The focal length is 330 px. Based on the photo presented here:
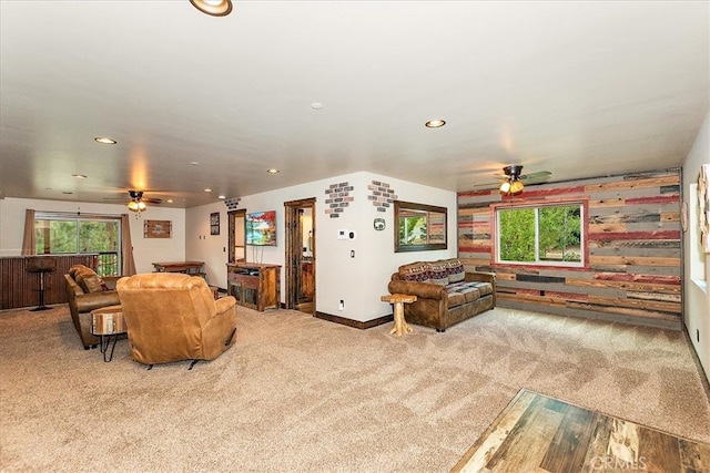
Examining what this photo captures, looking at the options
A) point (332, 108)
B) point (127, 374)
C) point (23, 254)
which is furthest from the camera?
point (23, 254)

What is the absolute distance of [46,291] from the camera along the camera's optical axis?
652 centimetres

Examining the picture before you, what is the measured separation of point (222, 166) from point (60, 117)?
1.88 meters

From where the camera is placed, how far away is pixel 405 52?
5.94 ft

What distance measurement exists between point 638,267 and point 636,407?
3.34m

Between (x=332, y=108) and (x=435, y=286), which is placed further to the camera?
(x=435, y=286)

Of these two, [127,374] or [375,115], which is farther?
[127,374]

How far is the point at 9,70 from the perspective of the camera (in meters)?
1.96

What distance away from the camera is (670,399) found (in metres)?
2.67

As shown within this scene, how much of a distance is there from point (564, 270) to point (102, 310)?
6.69m

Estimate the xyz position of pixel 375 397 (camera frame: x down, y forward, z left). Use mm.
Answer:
(1338, 2740, -171)

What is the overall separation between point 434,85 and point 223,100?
1499 mm

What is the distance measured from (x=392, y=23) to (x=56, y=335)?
5.74 metres

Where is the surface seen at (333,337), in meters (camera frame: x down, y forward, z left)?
(1.36, 4.43, 0.29)

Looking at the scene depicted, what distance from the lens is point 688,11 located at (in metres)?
1.49

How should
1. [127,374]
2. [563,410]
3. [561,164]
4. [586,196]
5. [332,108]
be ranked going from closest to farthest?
[563,410]
[332,108]
[127,374]
[561,164]
[586,196]

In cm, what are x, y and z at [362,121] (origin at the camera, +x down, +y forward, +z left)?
(-98, 281, -6)

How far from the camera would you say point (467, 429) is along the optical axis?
2285 mm

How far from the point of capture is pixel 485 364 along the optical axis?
3426 millimetres

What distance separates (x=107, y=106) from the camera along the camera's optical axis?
249 centimetres

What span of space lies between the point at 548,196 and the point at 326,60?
528 centimetres

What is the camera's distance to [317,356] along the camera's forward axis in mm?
3703

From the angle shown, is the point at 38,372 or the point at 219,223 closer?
the point at 38,372
